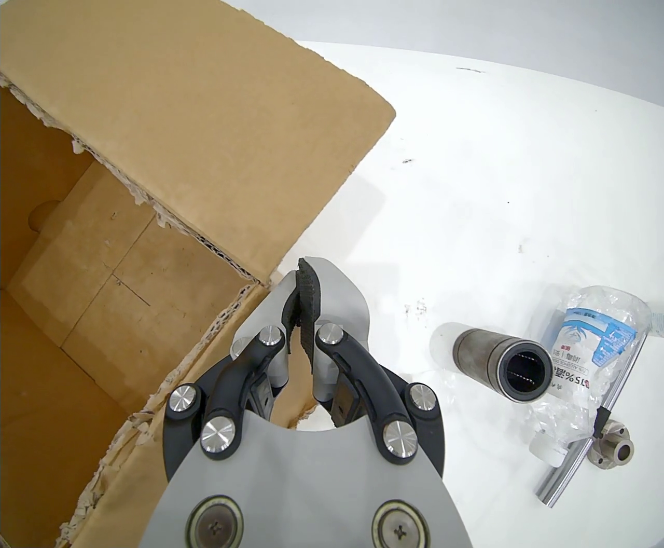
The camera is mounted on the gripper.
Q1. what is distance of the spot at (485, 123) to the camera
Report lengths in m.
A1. Roughly 0.291 m.

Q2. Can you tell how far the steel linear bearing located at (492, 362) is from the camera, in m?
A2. I'd say 0.204 m.

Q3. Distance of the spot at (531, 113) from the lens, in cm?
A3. Its depth is about 29.0 cm.

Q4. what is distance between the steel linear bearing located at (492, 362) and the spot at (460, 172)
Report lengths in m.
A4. Best guess: 0.212 m.

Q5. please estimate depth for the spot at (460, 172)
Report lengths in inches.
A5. The depth is 11.3 in.

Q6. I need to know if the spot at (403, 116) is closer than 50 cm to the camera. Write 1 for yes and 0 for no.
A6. 1

